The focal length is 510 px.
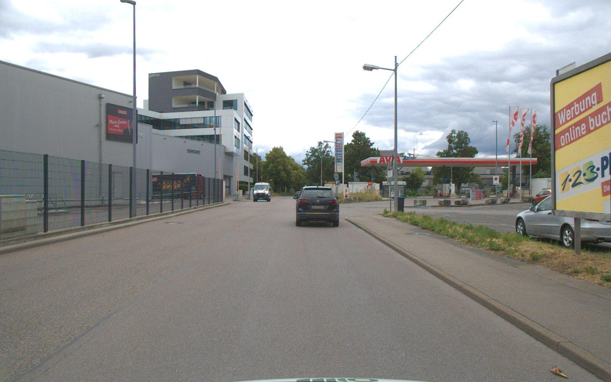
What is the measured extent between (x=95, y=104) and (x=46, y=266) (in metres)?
36.0

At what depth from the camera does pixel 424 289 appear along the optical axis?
26.7 ft

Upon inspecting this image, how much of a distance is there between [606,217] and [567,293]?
8.62 feet

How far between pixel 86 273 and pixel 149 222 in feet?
45.5

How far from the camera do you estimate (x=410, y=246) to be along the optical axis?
13.5 meters

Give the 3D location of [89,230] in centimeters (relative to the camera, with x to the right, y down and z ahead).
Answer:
(-732, 136, 1706)

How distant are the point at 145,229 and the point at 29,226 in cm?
551

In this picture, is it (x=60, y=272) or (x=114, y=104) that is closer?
(x=60, y=272)

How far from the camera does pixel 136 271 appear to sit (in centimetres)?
964

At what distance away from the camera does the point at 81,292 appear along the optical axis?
7666 millimetres

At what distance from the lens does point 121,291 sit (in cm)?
778

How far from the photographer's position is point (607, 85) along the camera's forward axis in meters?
9.09

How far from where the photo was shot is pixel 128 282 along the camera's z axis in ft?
27.7

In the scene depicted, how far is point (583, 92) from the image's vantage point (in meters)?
9.84

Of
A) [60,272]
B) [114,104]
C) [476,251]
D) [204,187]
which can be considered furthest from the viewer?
[114,104]

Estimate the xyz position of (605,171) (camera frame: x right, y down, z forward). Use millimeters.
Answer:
(5263, -278, 9174)

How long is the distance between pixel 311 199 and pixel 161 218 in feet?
29.0

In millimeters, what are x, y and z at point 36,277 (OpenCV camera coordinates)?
(-4705, 1465, 8820)

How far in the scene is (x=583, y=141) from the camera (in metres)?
9.83

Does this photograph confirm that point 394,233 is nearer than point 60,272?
No

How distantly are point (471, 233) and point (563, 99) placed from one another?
5798 millimetres

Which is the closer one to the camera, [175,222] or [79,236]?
[79,236]

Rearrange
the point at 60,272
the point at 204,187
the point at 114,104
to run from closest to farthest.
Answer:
1. the point at 60,272
2. the point at 204,187
3. the point at 114,104
